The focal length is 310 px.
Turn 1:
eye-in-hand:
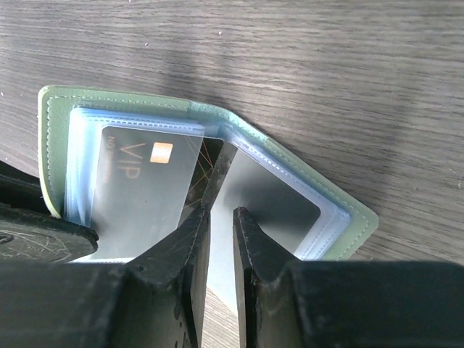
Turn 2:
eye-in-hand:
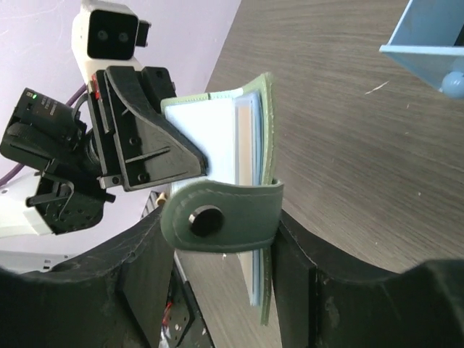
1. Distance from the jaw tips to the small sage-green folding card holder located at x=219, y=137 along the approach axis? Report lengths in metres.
0.057
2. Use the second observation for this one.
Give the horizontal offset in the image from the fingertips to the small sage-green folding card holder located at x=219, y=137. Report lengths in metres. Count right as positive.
-0.002
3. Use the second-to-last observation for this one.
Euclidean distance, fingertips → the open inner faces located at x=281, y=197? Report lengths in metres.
0.029
